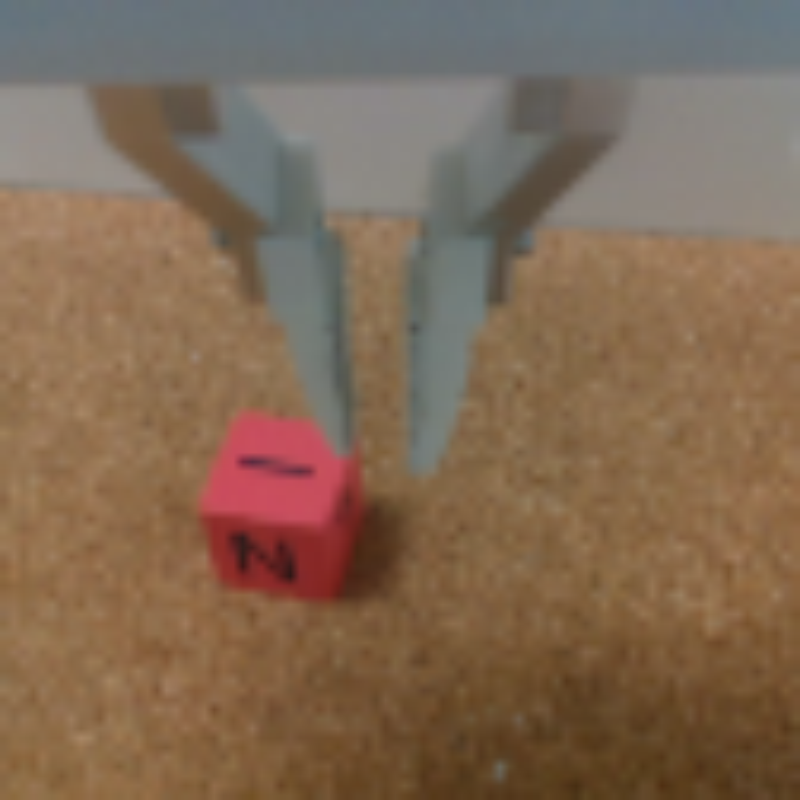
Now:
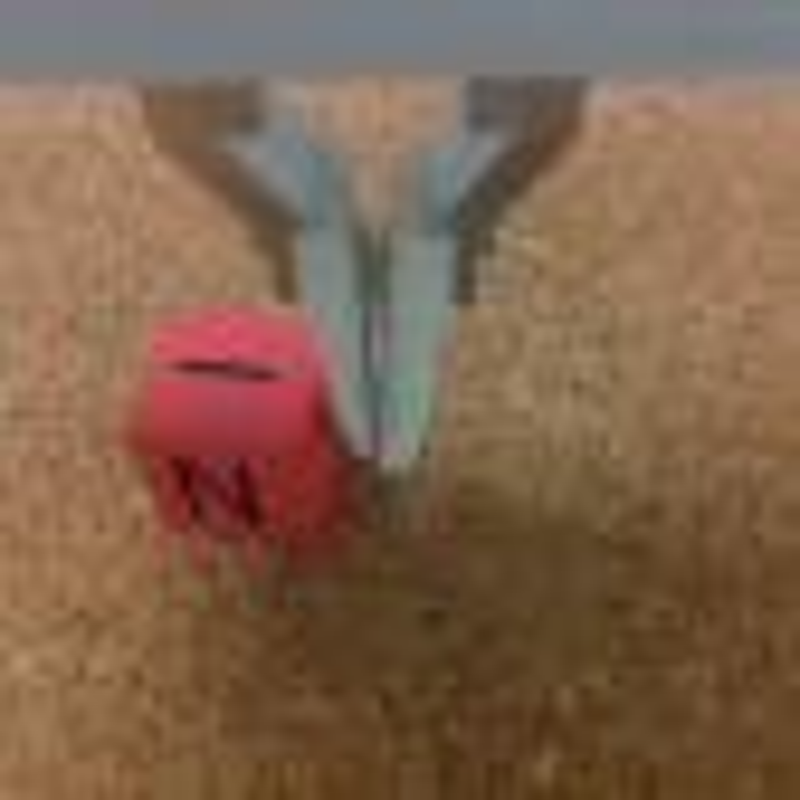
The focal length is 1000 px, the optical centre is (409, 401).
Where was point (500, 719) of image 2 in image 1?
[467, 736]
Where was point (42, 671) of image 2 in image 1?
[127, 688]
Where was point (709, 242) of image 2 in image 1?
[654, 368]
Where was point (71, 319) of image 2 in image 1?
[148, 411]
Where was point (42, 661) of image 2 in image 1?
[127, 681]
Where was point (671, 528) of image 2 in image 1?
[605, 595]
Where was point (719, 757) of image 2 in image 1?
[627, 770]
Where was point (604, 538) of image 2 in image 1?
[554, 601]
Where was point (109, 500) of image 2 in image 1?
[178, 559]
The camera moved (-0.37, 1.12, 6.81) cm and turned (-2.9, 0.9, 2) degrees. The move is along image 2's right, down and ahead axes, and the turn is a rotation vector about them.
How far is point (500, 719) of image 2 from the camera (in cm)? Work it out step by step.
Match in image 1: (467, 736)
Lens distortion: small
Corrected for the turn = (467, 736) rotated by (2.9, -0.9, -2) degrees = (461, 678)
Parallax in y = 678 - 719 = -41 px
Pixels from centre = 678 - 401 = 277 px
Depth = (focal length × move down - pixels from centre × move ahead) / parallax = (1000 × 1.12 - 277 × 6.81) / (-41) = (1120 - 1886.37) / (-41) = -766.37 / (-41) = 18.7 cm
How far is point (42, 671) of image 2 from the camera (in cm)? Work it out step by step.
Match in image 1: (127, 688)
Lens distortion: small
Corrected for the turn = (127, 688) rotated by (2.9, -0.9, -2) degrees = (123, 645)
Parallax in x = 123 - 42 = 81 px
Pixels from centre = 123 - 409 = -286 px
Depth = (focal length × move right - pixels from centre × move ahead) / parallax = (1000 × (-0.37) - (-286) × 6.81) / 81 = (-370 - (-1947.66)) / 81 = 1577.66 / 81 = 19.5 cm
